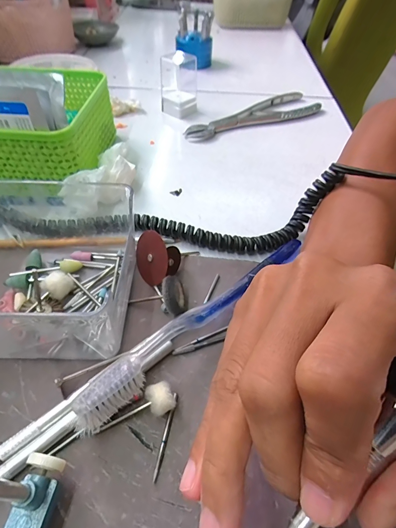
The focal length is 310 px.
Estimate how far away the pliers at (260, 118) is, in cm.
39.4
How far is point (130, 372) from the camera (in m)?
0.189
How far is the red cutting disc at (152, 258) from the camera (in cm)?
21.8
